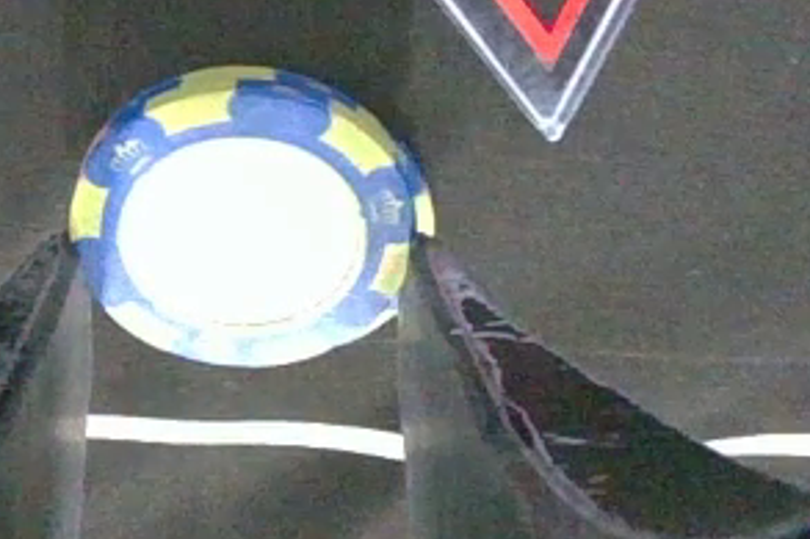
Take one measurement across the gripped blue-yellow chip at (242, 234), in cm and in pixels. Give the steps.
Actual span ≈ 3.7 cm
Endpoints: (192, 361), (304, 78)
Apparent span = √((304 - 192)² + (361 - 78)²) = 304 px
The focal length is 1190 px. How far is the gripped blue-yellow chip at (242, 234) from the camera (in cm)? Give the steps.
Depth = focal length × actual span / apparent span = 1190 × 3.7 / 304 = 14.5 cm
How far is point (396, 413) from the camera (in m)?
0.17
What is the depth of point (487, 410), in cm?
8.9
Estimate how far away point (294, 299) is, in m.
0.14
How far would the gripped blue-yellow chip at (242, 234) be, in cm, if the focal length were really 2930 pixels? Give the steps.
Depth = focal length × actual span / apparent span = 2930 × 3.7 / 304 = 35.7 cm
